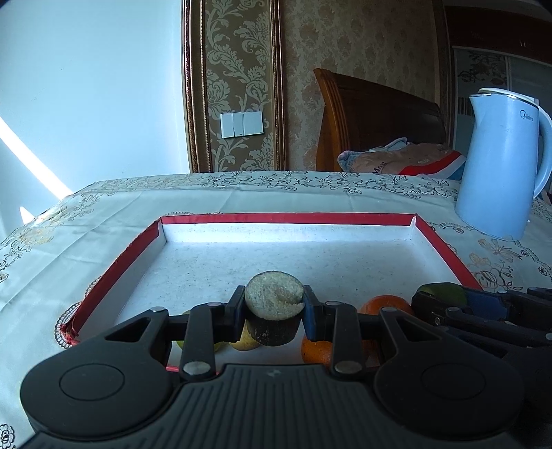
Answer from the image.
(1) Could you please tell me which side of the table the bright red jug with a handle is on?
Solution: The right side, but the jug is light blue.
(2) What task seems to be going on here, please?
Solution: Picking up or placing a round item at the tray
(3) Of the two, the spot at pixel (479, 299) and the red-rimmed shallow box @ (286, 218), which one is farther back? Answer in a sentence.
Solution: Comparing how far the spot at pixel (479, 299) and the red-rimmed shallow box @ (286, 218) are from the camera, the farther is the red-rimmed shallow box @ (286, 218).
(4) What is the true 3D distance from the red-rimmed shallow box @ (286, 218) to the wooden headboard @ (376, 114)? A rough figure will do. Answer in a sentence.
Solution: The red-rimmed shallow box @ (286, 218) and the wooden headboard @ (376, 114) are 131 centimeters apart.
(5) What's the distance from my viewpoint to the wooden headboard @ (376, 114)? A rough figure will do. Tell me briefly.
Solution: The wooden headboard @ (376, 114) sits 128 centimeters from the camera.
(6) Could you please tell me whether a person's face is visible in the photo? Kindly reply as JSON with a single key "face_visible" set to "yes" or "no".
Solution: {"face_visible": "no"}
(7) What is the distance between the camera and the spot at pixel (444, 244)? A rough figure will do. Answer in a sentence.
Solution: From the lens, the spot at pixel (444, 244) is about 22 centimeters away.
